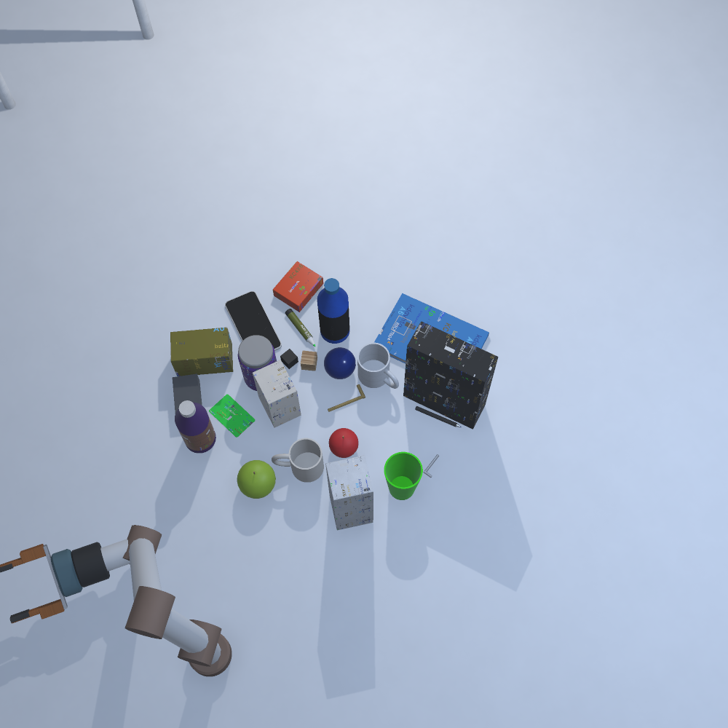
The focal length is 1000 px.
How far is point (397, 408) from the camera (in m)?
2.077
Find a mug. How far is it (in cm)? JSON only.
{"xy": [303, 460], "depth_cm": 202.7}
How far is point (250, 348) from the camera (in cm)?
199.6
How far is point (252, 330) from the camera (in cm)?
214.6
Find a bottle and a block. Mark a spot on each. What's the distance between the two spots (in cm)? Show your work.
Bottle: pixel (195, 426), depth ≈ 192.8 cm
Block: pixel (289, 359), depth ≈ 209.7 cm
Offset across the image ≈ 21.3 cm
Depth offset = 209.7 - 192.8 = 16.9 cm
Straight-line distance = √(offset across the image² + depth offset²) = √(21.3² + 16.9²) = 27.2 cm
